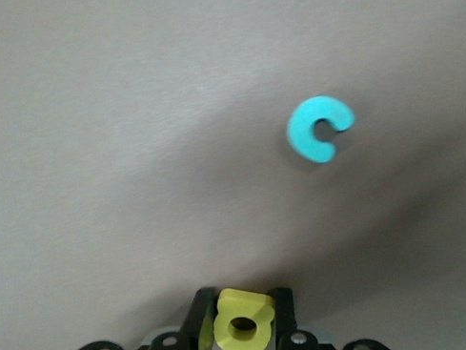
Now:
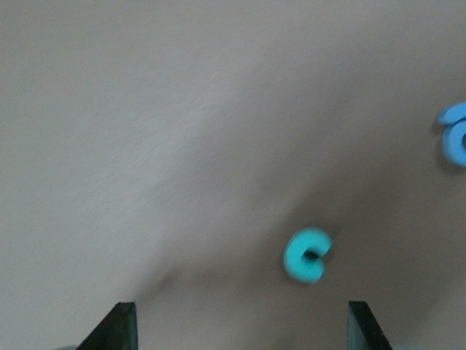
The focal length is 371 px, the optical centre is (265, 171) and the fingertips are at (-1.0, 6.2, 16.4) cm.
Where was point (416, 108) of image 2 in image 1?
out of view
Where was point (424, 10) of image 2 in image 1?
out of view
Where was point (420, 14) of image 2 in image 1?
out of view
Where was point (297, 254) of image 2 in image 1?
[304, 122]
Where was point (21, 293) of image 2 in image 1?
out of view
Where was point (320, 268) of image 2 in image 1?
[330, 149]
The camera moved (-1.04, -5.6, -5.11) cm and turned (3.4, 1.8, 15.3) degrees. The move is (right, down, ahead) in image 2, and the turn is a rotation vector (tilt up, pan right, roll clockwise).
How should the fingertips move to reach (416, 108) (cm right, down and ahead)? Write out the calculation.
In image 1: out of view, so can't triangulate
Estimated depth ≈ 19.8 cm
Right of the camera = (x - centre x) * depth / focal length = (416 - 265) * 19.8 / 371 = 8.1 cm
Down from the camera = (y - centre y) * depth / focal length = (108 - 171) * 19.8 / 371 = -3.4 cm
From the fingertips = (right, down, depth) - fingertips = (8.1, -3.4, 19.8) - (-1.0, 6.2, 16.4) = (9.1, -9.6, 3.4) cm
Is that point where the fingertips would close? no
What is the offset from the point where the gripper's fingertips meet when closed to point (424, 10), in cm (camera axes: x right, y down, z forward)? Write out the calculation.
In image 1: out of view, so can't triangulate
Estimated depth ≈ 19.6 cm
Right of the camera = (x - centre x) * depth / focal length = (424 - 265) * 19.6 / 371 = 8.4 cm
Down from the camera = (y - centre y) * depth / focal length = (10 - 171) * 19.6 / 371 = -8.5 cm
From the fingertips = (right, down, depth) - fingertips = (8.4, -8.5, 19.6) - (-1.0, 6.2, 16.4) = (9.4, -14.7, 3.2) cm
Is that point where the fingertips would close? no
